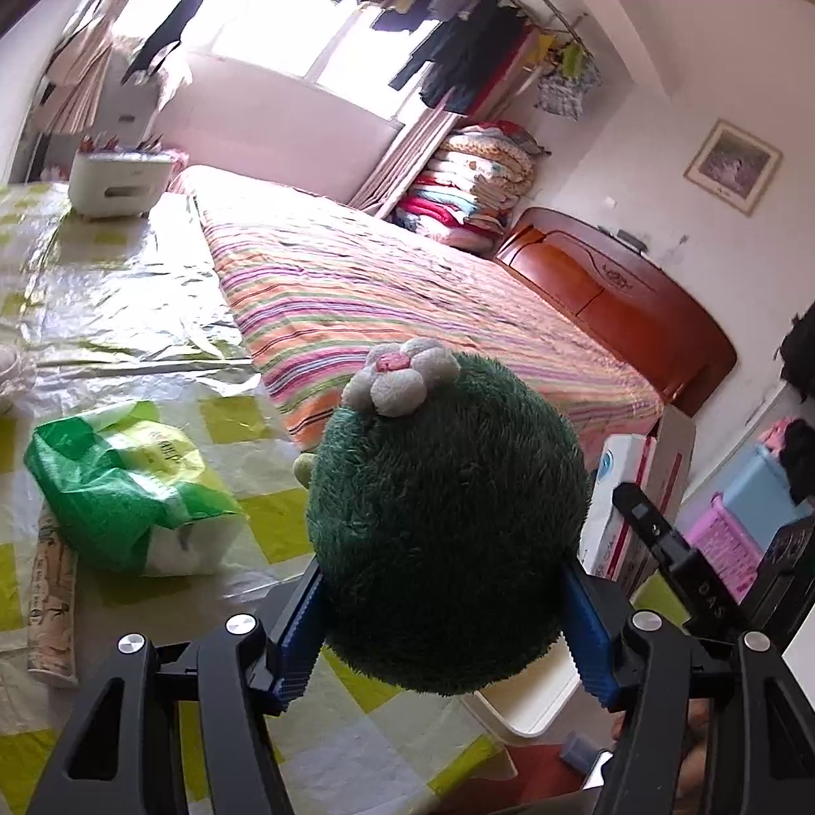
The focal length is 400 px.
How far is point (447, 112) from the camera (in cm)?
212.1
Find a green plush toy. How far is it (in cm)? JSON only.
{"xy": [444, 521], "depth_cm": 9.8}
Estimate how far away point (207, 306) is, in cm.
40.1
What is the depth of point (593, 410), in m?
1.035
